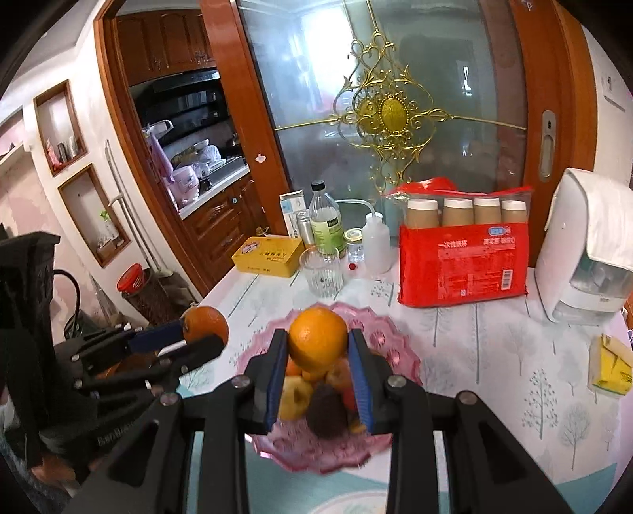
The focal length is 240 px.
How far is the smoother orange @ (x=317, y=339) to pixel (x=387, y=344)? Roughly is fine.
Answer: around 28 cm
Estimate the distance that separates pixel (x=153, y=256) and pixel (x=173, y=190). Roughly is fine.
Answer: around 45 cm
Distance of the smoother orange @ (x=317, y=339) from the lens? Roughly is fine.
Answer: around 11 cm
